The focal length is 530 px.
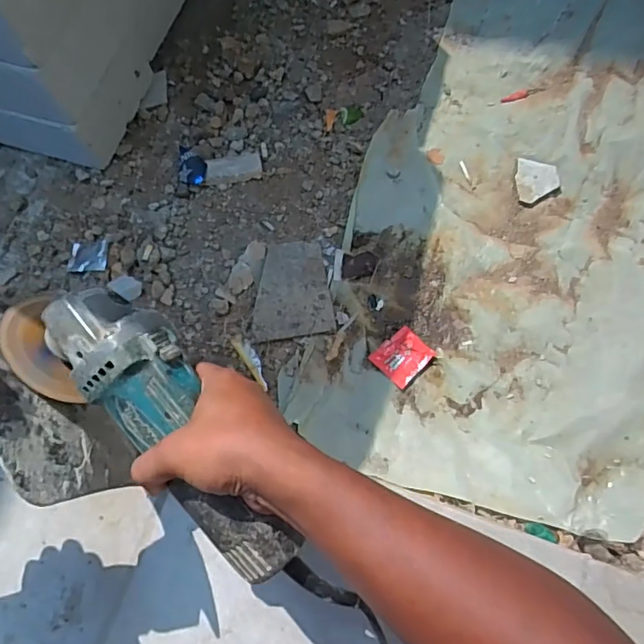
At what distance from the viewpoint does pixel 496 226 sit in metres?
0.793

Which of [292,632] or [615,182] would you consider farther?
[615,182]

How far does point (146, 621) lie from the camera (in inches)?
19.22

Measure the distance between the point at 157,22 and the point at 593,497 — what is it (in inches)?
37.97

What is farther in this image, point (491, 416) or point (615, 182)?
point (615, 182)

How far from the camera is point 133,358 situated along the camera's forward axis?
35.2 centimetres

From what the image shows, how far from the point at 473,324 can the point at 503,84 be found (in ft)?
1.360

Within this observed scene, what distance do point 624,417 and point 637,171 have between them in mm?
379

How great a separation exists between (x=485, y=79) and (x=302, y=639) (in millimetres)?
836

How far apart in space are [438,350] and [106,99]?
2.024ft

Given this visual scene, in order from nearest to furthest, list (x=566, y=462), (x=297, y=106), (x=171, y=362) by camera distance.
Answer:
(x=171, y=362) → (x=566, y=462) → (x=297, y=106)

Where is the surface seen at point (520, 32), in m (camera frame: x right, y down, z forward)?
(0.336, -0.489, 0.890)

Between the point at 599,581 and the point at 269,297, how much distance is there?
50.4cm

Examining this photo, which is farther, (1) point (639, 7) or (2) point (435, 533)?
(1) point (639, 7)

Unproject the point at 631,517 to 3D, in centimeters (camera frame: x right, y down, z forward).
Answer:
(36.9, 23.3, 62.8)

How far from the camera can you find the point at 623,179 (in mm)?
793

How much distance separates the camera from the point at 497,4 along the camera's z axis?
90.6 cm

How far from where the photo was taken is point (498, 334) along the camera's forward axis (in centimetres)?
73.2

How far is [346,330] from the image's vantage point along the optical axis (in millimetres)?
743

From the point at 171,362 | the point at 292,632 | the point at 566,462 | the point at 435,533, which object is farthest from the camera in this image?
the point at 566,462

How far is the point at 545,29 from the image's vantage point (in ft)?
2.898

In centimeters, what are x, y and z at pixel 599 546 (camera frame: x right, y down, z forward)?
(33.2, 26.8, 63.0)

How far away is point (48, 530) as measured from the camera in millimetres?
510
